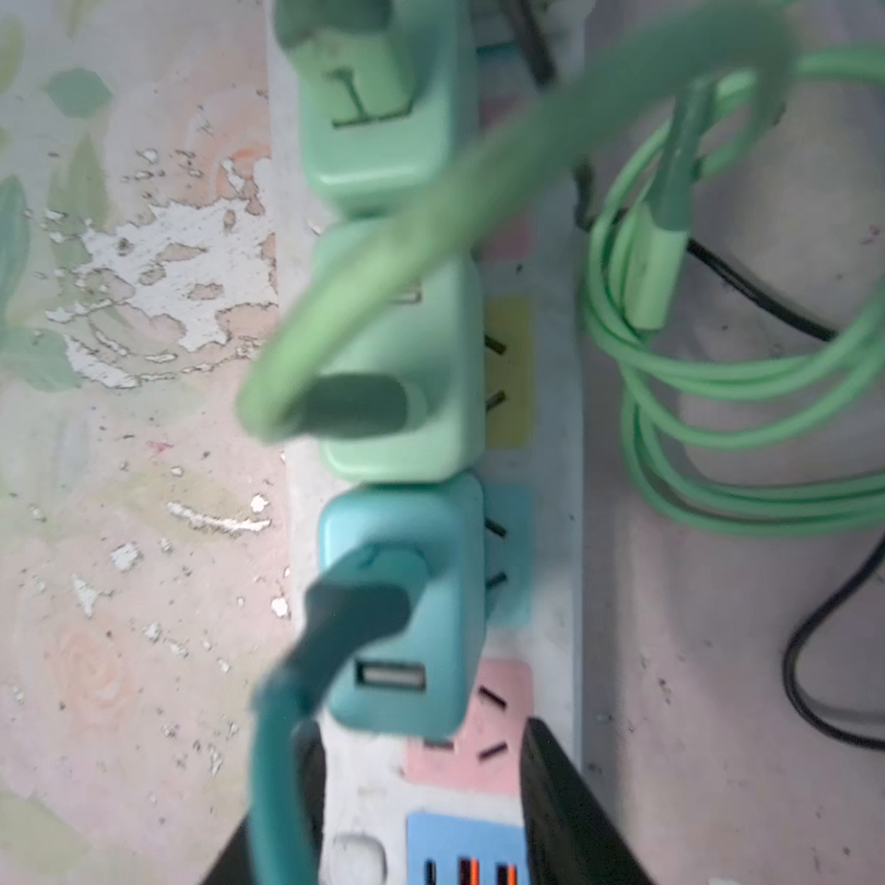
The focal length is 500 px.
### In the OpenGL convention, where the camera looks down the negative z axis, which object has the more negative z value, the teal plug at pixel [400, 689] or the white power strip at pixel [395, 779]?
(A) the white power strip
(B) the teal plug
A

### Suppose scene points in front of the lens get negative z values. Which object's z is the maximum of the two, the white power strip at pixel [395, 779] or the teal plug at pixel [400, 689]?
(A) the teal plug
(B) the white power strip
A

